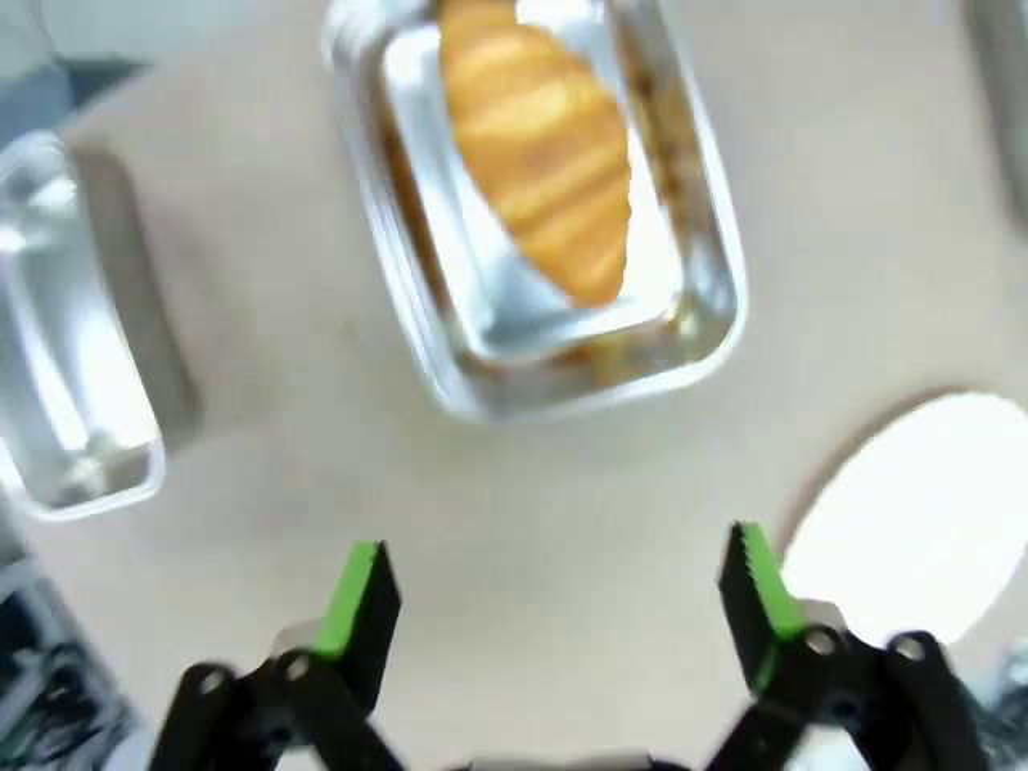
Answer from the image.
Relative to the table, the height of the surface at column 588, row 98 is 42 mm.
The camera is 267 mm above the table.
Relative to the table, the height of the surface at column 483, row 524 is 0 mm.
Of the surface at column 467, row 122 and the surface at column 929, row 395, the surface at column 929, row 395 is lower.
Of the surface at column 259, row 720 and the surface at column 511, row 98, the surface at column 259, row 720 is higher.
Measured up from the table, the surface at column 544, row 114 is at 47 mm.
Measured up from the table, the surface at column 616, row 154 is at 38 mm.
